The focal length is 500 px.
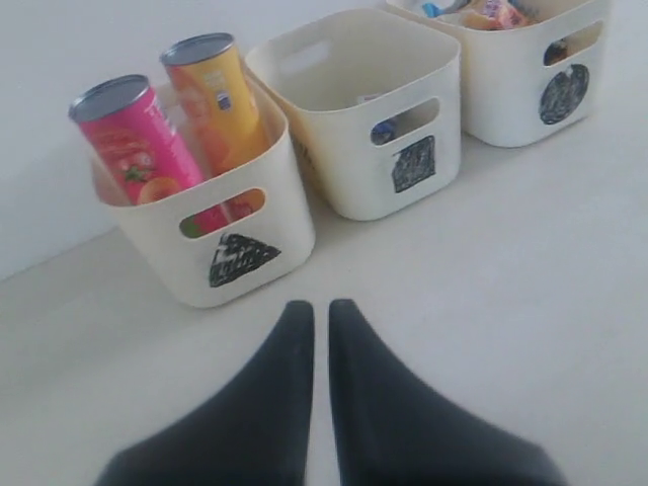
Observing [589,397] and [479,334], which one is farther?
[479,334]

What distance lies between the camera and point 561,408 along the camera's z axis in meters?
0.340

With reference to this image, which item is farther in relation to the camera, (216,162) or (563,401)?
(216,162)

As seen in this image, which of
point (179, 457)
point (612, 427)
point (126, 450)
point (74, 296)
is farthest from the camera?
point (74, 296)

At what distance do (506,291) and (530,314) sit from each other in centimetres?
2.9

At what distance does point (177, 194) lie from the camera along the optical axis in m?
0.389

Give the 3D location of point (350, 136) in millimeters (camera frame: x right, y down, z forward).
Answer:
(26, -76, 448)

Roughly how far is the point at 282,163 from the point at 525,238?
0.771 feet

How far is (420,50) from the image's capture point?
0.549m

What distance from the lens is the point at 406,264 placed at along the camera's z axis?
476mm

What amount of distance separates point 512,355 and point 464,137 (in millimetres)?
314

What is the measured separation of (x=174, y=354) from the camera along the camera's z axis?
461mm

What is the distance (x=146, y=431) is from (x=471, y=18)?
0.525 meters

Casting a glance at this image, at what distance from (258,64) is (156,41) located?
0.117 meters

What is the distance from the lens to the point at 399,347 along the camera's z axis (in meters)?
0.407

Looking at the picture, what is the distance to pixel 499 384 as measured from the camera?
0.363 m

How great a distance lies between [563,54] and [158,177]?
42.1 cm

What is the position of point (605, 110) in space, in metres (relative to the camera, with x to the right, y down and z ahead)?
(0.329, -0.127, 0.583)

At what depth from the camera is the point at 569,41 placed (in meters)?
0.507

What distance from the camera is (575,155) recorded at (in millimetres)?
537

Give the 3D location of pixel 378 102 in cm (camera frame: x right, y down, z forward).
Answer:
(4.9, -10.2, 43.3)

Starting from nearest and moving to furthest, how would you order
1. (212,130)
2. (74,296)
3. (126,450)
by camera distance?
(126,450)
(212,130)
(74,296)

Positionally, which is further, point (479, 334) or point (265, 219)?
point (265, 219)
